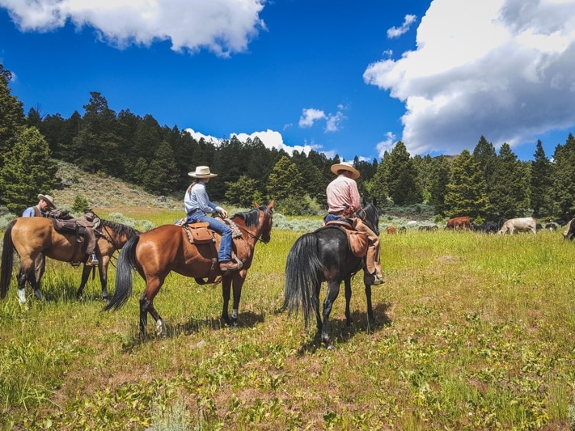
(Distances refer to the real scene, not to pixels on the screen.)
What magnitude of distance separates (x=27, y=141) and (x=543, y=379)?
148 feet

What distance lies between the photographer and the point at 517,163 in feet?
210

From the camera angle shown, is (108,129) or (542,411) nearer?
(542,411)

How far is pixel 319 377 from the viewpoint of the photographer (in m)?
5.15

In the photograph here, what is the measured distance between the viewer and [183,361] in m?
5.78

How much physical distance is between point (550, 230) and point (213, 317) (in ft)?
82.8

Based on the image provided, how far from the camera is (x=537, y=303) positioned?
8.00m

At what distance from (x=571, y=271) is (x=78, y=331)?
14378 millimetres

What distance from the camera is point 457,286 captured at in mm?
9879

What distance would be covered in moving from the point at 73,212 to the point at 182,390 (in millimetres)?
39364

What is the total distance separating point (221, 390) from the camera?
4.92m

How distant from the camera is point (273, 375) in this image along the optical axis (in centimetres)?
529

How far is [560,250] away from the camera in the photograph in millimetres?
13698

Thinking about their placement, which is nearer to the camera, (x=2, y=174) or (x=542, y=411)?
(x=542, y=411)

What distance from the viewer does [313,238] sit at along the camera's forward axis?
21.2ft

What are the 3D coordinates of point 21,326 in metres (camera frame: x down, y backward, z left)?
(2.37, -7.29, 5.68)

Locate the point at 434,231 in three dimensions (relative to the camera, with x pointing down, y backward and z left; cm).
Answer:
(111, -2222, -1012)

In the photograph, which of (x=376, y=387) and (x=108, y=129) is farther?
(x=108, y=129)

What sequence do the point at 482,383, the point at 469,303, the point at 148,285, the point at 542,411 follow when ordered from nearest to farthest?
the point at 542,411 < the point at 482,383 < the point at 148,285 < the point at 469,303

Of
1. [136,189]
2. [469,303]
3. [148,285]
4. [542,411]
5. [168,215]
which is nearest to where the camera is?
[542,411]

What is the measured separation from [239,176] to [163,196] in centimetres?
1785

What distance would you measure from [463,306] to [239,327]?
5604 mm

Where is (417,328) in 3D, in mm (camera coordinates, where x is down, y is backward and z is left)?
(2433, -6968, -2801)
